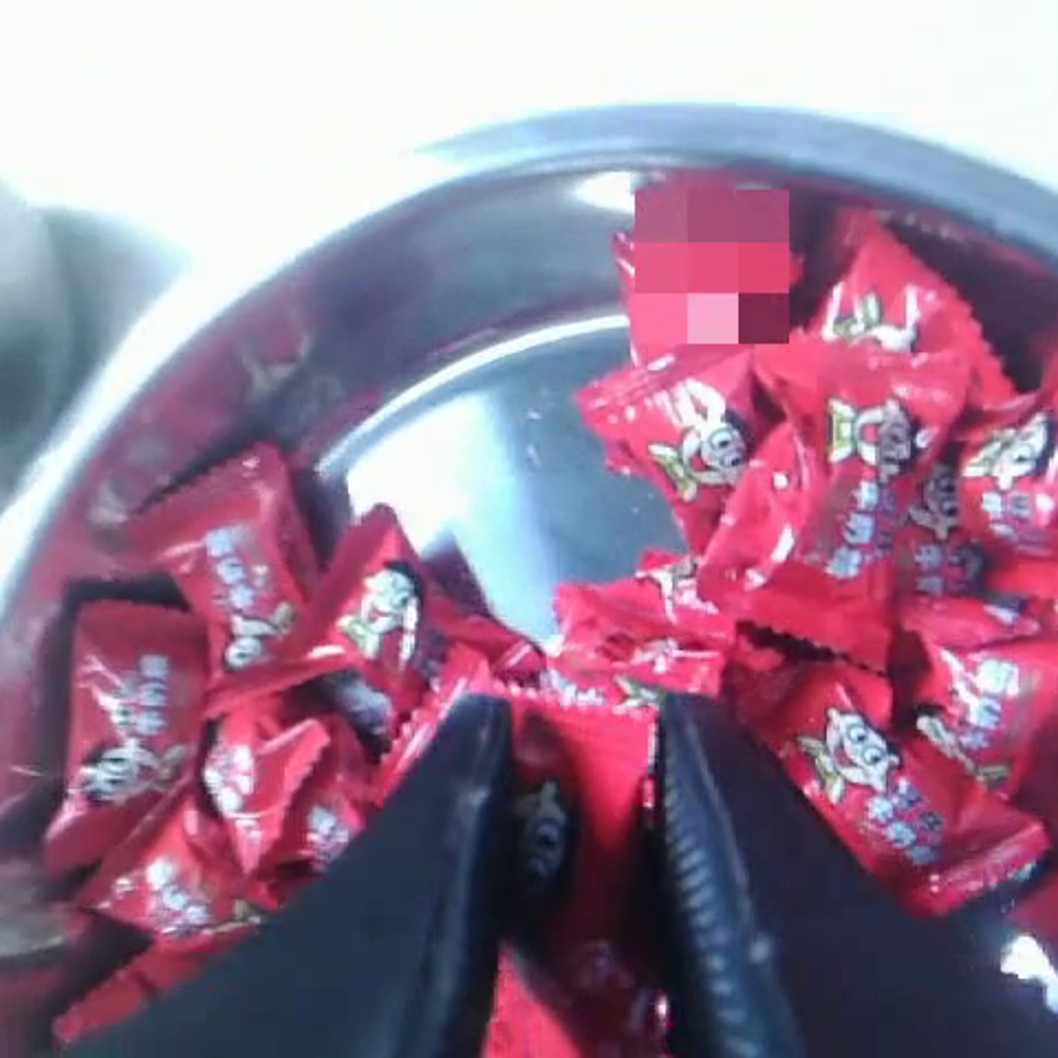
Q: Along whichever side is longest, how long is the red candy at (137, 655)? Tell me briefly.
A: It's 40 mm long.
